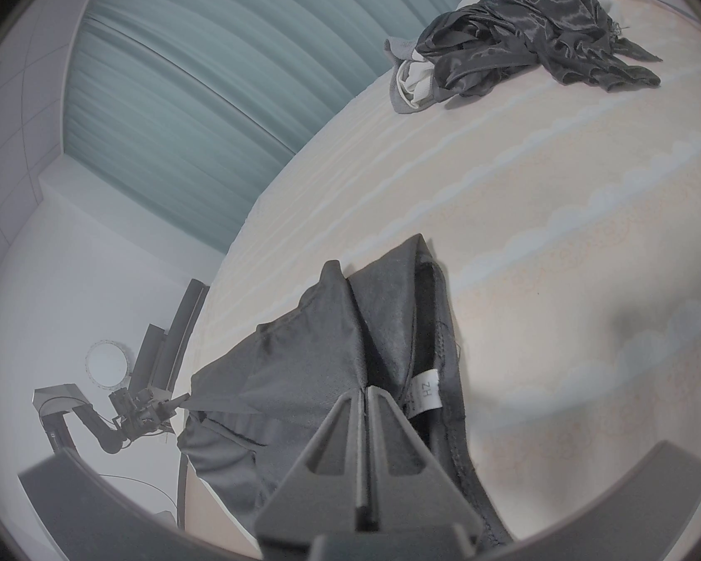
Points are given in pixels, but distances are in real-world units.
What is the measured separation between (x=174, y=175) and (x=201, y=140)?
1.622 ft

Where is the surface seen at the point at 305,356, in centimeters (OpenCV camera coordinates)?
(-3.9, 6.5, 17.6)

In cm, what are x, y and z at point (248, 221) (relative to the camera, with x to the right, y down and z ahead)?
(-55.0, -31.6, 108.5)

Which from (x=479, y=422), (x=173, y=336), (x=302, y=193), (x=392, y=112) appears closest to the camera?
(x=479, y=422)

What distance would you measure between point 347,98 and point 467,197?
4.922ft

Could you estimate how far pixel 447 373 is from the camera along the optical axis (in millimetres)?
93

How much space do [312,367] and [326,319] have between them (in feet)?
0.13

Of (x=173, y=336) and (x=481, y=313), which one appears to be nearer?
(x=481, y=313)

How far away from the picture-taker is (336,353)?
0.469 feet

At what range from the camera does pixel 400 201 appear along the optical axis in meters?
0.20

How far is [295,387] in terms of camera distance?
0.516 feet

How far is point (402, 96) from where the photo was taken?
0.874ft

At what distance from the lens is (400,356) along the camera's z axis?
10.7cm

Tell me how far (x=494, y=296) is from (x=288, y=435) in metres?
0.18

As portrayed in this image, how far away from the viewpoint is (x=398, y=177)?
222 mm

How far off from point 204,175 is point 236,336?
6.390ft

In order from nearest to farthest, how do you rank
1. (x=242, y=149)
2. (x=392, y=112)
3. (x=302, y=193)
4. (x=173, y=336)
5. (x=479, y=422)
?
(x=479, y=422) → (x=392, y=112) → (x=302, y=193) → (x=242, y=149) → (x=173, y=336)

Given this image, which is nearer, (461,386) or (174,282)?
(461,386)

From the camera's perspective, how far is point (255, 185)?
1.72 meters

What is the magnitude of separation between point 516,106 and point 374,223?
19.1 cm

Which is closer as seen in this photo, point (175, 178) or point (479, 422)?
point (479, 422)

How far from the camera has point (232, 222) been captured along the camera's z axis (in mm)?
2089

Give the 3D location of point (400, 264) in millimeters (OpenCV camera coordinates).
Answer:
(31, -10, 131)
